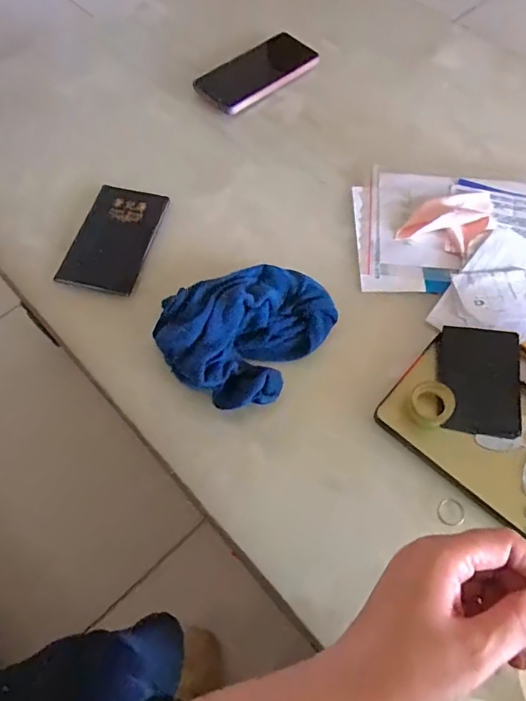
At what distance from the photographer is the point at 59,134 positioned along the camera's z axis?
609 mm

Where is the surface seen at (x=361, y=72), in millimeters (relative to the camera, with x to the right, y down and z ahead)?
(126, -355, 617)

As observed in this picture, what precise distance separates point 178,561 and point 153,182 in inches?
21.79

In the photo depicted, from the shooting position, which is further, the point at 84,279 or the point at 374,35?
the point at 374,35

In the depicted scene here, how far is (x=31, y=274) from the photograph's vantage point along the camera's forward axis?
19.02 inches

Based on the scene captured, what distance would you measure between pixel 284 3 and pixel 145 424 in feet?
2.00

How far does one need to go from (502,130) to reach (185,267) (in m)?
0.42

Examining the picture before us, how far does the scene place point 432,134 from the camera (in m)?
0.58

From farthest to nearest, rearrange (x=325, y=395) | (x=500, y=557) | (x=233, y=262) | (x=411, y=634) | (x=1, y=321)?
(x=1, y=321), (x=233, y=262), (x=325, y=395), (x=500, y=557), (x=411, y=634)

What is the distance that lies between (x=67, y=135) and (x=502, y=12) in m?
1.94

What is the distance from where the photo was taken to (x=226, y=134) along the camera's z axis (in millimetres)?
580

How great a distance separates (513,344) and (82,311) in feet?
1.32

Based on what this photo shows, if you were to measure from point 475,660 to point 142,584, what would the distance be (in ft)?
2.10

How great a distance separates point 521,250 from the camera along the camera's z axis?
489 millimetres

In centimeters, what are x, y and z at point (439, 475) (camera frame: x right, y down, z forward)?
(15.1, 10.7, 41.7)

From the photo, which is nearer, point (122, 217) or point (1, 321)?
point (122, 217)

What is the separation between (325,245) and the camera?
0.51 m

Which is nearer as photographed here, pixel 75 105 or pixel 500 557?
pixel 500 557

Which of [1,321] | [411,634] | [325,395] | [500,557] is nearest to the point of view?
[411,634]

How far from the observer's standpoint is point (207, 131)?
1.912 feet

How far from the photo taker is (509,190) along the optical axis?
0.54 meters

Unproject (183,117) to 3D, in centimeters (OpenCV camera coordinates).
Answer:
(-9.7, -28.4, 59.3)

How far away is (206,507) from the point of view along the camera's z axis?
39.3cm
